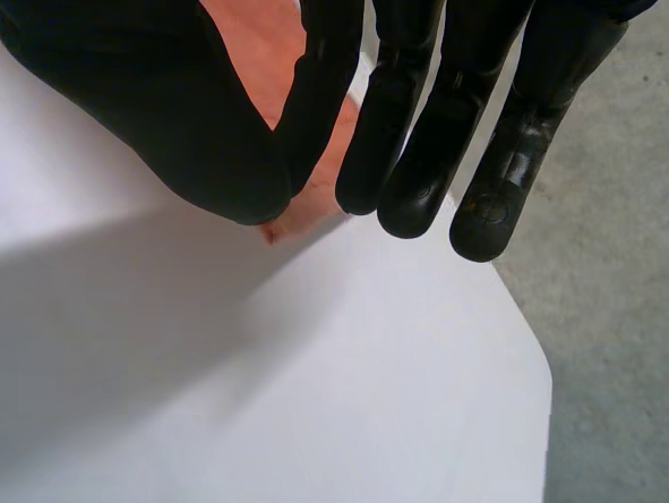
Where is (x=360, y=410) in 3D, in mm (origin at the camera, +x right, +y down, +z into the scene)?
(16, 97, 272)

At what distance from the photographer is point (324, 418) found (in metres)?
0.25

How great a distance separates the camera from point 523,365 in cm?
54.4

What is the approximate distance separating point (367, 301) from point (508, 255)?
14.61 inches

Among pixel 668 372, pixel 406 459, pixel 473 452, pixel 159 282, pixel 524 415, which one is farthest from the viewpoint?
pixel 668 372

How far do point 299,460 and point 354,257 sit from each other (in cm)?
16.3

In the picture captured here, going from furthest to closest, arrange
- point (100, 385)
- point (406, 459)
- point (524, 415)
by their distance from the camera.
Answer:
1. point (524, 415)
2. point (406, 459)
3. point (100, 385)

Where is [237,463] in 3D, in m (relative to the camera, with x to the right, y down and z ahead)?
(-0.043, 0.094, 0.197)

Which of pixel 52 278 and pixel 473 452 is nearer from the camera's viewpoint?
pixel 52 278

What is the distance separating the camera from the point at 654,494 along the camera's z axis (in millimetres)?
629

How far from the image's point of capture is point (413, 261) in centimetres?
42.7

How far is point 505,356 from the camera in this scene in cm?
50.7

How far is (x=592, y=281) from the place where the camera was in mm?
586

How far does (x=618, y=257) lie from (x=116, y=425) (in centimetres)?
60.0

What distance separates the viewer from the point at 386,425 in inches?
11.21

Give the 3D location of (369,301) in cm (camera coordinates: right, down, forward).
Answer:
(2.6, 3.8, 33.4)

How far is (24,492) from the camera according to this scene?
0.14 meters

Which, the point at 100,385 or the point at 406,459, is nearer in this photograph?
the point at 100,385

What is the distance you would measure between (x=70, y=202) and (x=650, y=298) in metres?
0.64

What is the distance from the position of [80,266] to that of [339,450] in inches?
6.30

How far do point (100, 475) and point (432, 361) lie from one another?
265 mm

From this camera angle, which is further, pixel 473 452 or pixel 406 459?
pixel 473 452

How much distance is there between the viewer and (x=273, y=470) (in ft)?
0.69
